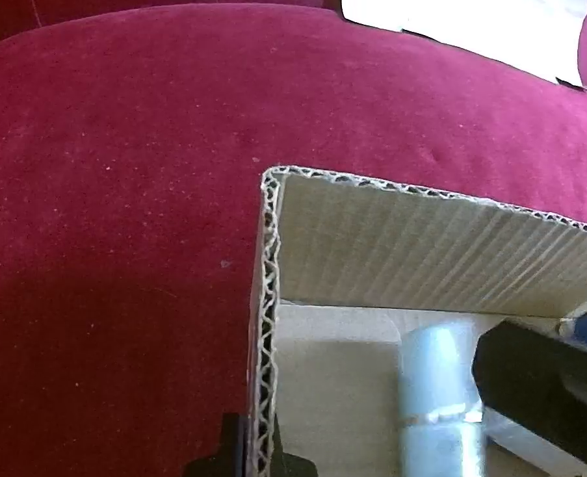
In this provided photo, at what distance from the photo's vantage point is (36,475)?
9.8 cm

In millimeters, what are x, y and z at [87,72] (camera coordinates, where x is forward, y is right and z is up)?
(241, -139, 126)

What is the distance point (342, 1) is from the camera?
1.043 ft

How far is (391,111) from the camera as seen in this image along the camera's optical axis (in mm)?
241

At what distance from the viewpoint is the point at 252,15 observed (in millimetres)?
310

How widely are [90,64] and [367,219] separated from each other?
0.248 m

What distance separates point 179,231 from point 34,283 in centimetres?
6.7

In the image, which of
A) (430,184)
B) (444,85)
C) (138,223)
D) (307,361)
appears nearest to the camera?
(307,361)

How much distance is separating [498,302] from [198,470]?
0.444 feet

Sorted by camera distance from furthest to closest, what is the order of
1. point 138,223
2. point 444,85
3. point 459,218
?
point 444,85
point 138,223
point 459,218

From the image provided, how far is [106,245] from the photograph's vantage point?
0.516ft

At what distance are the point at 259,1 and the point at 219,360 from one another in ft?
1.171

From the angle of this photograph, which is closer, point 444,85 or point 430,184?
point 430,184

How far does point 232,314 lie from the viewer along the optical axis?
146 mm

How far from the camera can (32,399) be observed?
11.4 centimetres

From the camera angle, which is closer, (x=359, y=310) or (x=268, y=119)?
(x=359, y=310)

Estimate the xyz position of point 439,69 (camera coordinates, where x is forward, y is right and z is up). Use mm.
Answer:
(292, 120, 142)

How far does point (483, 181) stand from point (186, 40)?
0.227m

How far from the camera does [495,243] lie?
12.1cm

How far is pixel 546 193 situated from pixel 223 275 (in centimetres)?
21.2

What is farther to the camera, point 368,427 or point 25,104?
point 25,104

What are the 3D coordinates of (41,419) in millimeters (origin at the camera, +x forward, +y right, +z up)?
(111, -89, -61)

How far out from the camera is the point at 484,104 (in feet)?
0.895
